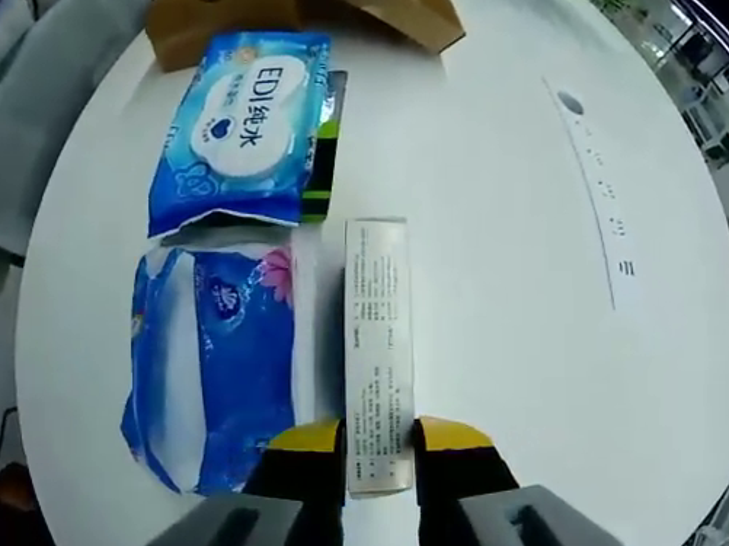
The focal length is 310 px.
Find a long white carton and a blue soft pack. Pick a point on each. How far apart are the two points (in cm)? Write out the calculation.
Long white carton: pixel (379, 342), depth ≈ 12.2 cm
Blue soft pack: pixel (211, 363), depth ≈ 11.0 cm
Offset across the image ≈ 6.9 cm
Depth offset = 12.2 - 11.0 = 1.2 cm
Straight-line distance = √(offset across the image² + depth offset²) = √(6.9² + 1.2²) = 7.0 cm
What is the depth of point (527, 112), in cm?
25.1
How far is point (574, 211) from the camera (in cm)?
22.8
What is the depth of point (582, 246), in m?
0.22
